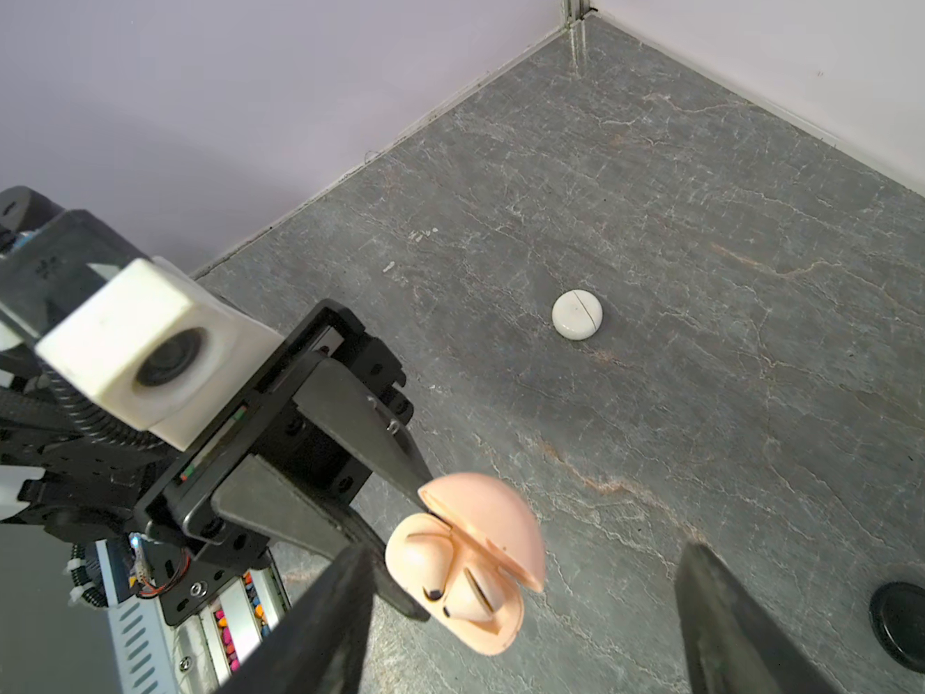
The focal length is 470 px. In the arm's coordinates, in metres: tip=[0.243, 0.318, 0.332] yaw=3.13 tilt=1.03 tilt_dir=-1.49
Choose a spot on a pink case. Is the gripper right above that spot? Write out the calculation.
Pink case: at (462, 575)
Going straight down, the gripper lands at: (546, 586)
Gap right in the image ≈ -0.025 m
Gap up in the image ≈ 0.003 m
Image right, in the arm's axes = (cos(yaw), sin(yaw)) = (cos(3.13), sin(3.13)) = (-1.000, 0.012)
Image up, in the arm's axes = (-sin(yaw), cos(yaw)) = (-0.012, -1.000)
Move = gap right * image right + gap up * image up = -0.025 * (-1.000, 0.012) + 0.003 * (-0.012, -1.000) = (0.025, -0.003) m
Goal = tip + move = (0.243, 0.318) + (0.025, -0.003) = (0.268, 0.315) m
Length of the move = sqrt(0.025^2 + (-0.003)^2) = 0.025 m
Lined up (within 0.02 m)? 0.025 >= 0.02, so no
